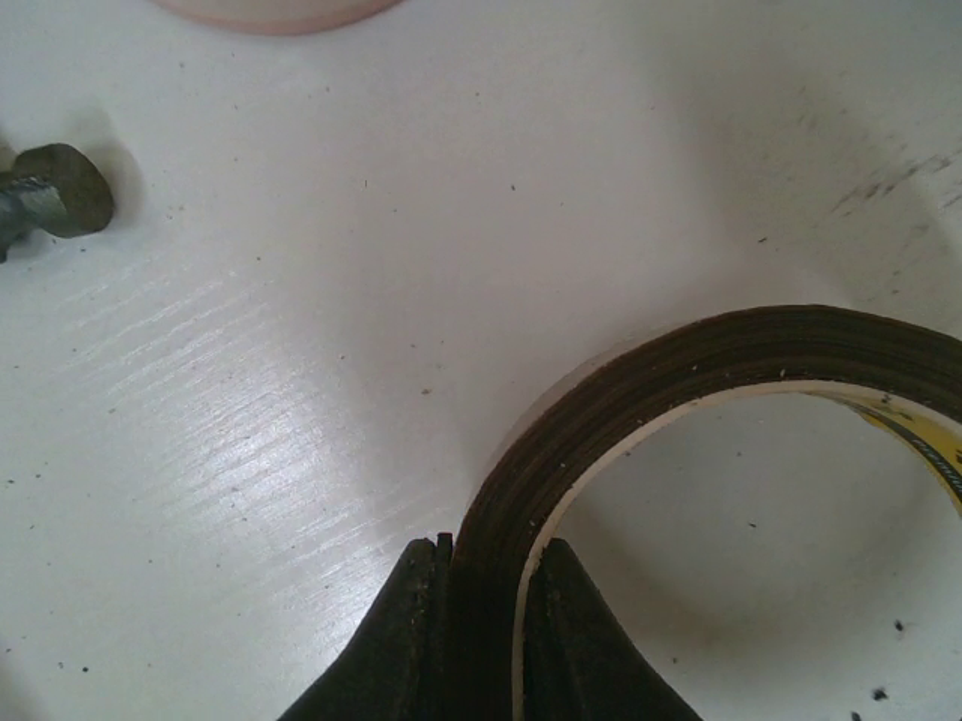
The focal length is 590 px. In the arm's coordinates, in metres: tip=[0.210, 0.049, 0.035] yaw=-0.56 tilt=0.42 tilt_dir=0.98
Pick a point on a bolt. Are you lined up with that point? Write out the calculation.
Bolt: pixel (53, 193)
Spot straight below the gripper: (495, 573)
Error right in the picture ≈ -0.082 m
Error up in the picture ≈ 0.068 m
Picture right, in the arm's axes = (cos(yaw), sin(yaw)) = (cos(-0.56), sin(-0.56)) = (0.847, -0.531)
Picture up, in the arm's axes = (-sin(yaw), cos(yaw)) = (0.531, 0.847)
Move = error right × picture right + error up × picture up = -0.082 × (0.847, -0.531) + 0.068 × (0.531, 0.847) = (-0.033, 0.101) m
New position = tip + move = (0.210, 0.049) + (-0.033, 0.101) = (0.177, 0.150) m
Distance to move = √((-0.033)² + 0.101²) = 0.106 m
Lined up (within 0.02 m)? 0.106 ≥ 0.02, so no
